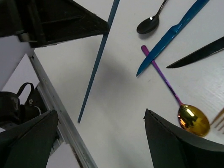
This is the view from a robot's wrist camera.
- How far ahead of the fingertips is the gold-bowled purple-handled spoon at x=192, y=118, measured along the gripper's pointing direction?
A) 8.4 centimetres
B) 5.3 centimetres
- B)
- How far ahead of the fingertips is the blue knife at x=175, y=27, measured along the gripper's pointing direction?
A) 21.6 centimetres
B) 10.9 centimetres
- A)
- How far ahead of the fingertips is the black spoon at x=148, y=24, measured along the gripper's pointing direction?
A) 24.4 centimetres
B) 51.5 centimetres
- A)
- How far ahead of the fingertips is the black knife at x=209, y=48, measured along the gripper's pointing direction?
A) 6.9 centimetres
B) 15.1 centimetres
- B)
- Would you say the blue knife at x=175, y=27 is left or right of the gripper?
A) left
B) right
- B)
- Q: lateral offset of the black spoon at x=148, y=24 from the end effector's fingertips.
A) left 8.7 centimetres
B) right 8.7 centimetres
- B)
